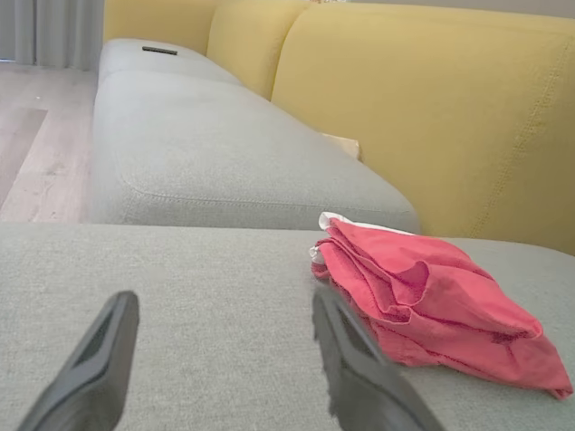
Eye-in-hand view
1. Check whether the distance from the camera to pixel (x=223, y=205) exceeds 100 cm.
Nope.
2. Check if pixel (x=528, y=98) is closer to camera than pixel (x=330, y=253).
Nope.
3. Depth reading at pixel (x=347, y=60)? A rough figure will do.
125 cm.
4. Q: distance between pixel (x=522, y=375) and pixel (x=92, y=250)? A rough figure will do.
34 cm.
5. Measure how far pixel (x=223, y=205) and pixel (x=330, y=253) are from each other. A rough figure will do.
34 cm.
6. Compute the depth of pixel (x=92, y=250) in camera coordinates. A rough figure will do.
37 cm.
